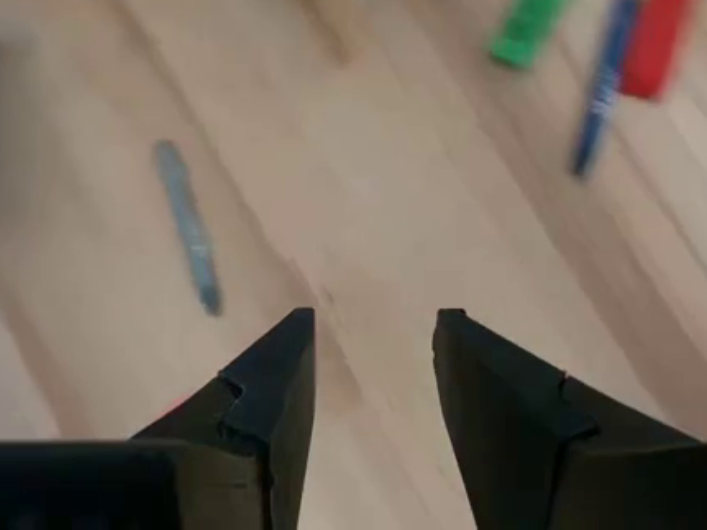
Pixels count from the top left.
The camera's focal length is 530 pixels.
If you pull the green eraser at pixel <532, 15> toward the centre of the photo, on which side of it are you, right or left?
Left.

If the gripper moved sideways into the green eraser at pixel <532, 15>, which side of the gripper, right or left, would lead into the contact, as the camera sees it?
Right.

